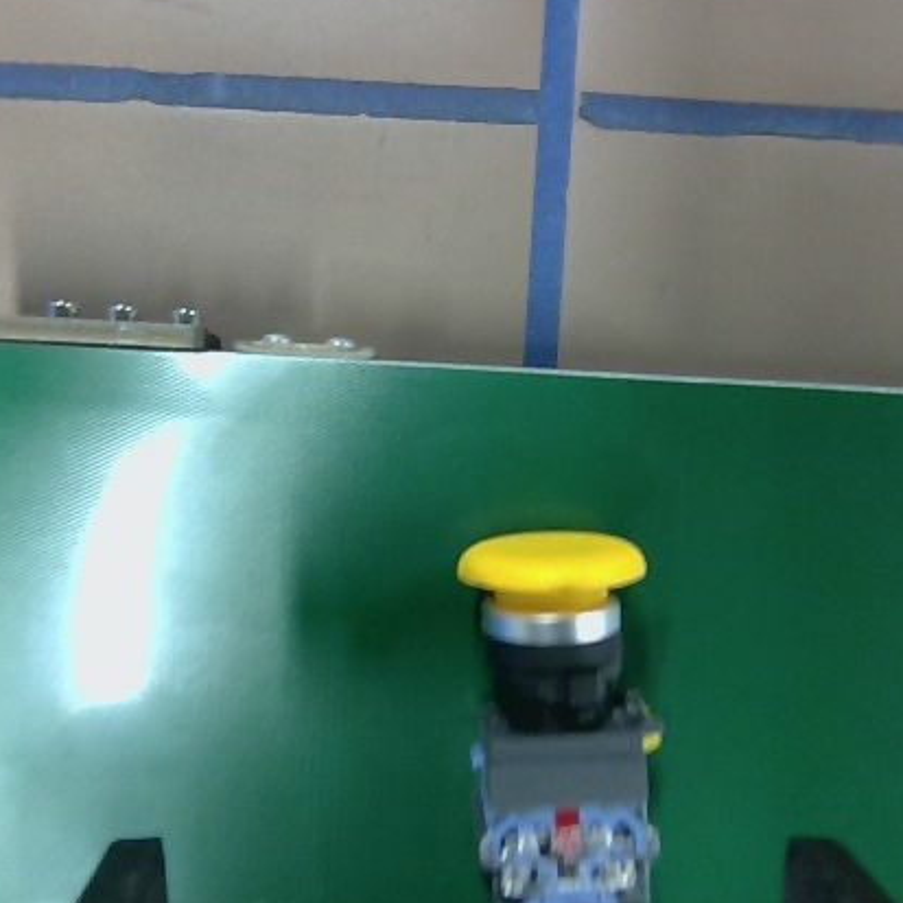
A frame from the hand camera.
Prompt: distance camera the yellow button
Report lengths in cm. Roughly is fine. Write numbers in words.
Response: Twenty-two centimetres

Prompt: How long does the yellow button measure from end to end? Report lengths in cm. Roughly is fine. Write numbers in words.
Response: Four centimetres

